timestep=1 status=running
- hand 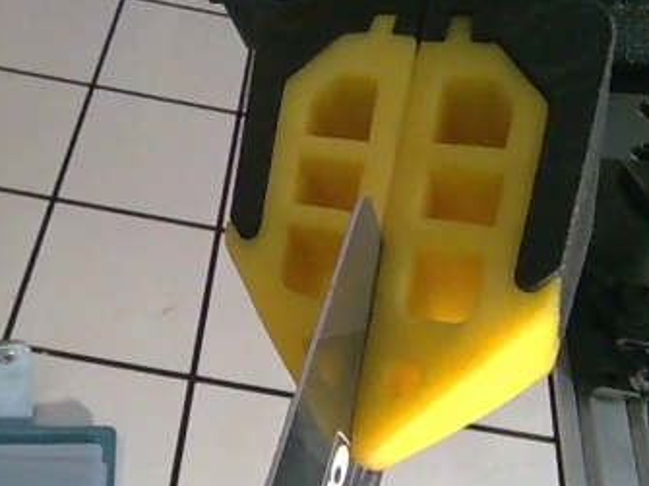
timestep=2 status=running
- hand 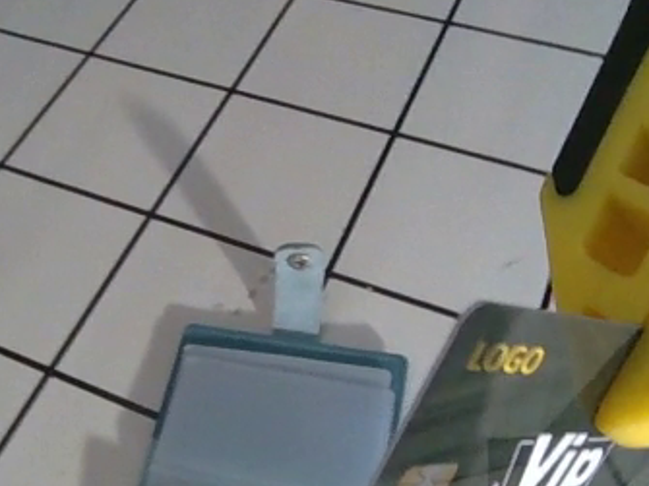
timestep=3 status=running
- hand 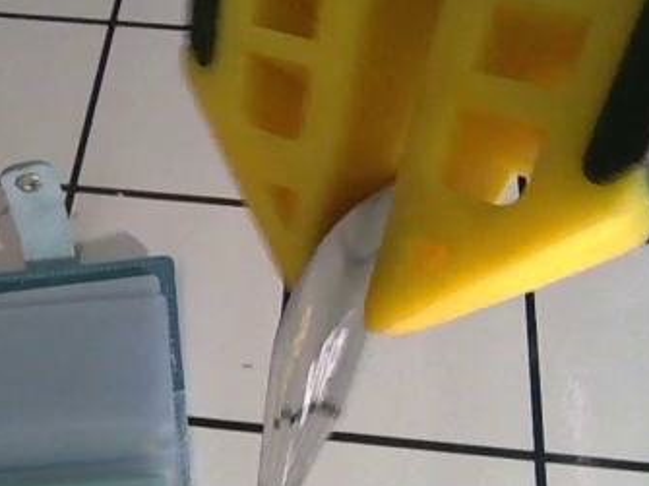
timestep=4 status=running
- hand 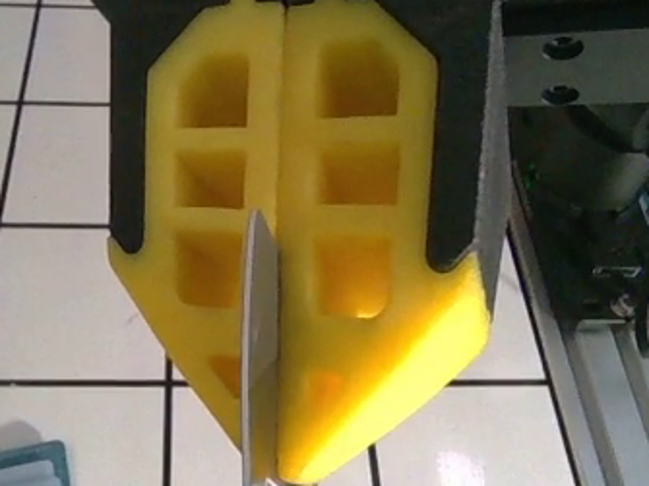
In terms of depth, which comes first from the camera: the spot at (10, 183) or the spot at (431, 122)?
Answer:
The spot at (431, 122).
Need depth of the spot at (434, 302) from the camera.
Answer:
Approx. 9.3 cm.
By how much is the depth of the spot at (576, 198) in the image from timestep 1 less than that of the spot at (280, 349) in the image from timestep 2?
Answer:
23.8 cm.
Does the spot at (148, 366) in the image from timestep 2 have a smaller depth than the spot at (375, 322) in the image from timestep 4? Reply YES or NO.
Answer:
NO.
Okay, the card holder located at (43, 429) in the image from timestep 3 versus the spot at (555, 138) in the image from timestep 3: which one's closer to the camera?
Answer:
The spot at (555, 138) in the image from timestep 3.
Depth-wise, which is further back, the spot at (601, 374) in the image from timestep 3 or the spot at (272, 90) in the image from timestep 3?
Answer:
The spot at (601, 374) in the image from timestep 3.
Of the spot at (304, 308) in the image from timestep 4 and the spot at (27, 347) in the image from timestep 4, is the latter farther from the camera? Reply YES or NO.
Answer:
YES.
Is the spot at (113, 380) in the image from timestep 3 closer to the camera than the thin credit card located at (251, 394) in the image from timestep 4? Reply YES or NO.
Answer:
NO.
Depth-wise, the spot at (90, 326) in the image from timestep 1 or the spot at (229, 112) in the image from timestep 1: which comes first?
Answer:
The spot at (90, 326) in the image from timestep 1.
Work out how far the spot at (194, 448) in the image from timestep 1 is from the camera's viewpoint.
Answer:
Approx. 37.3 cm.
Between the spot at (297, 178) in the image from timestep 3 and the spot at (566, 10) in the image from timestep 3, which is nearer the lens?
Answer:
The spot at (566, 10) in the image from timestep 3.
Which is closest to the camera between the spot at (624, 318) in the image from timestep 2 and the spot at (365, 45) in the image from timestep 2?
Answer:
The spot at (624, 318) in the image from timestep 2.
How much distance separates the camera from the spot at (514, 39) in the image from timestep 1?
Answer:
Approx. 11.3 cm.
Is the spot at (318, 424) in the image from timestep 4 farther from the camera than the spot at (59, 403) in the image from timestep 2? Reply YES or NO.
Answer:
NO.
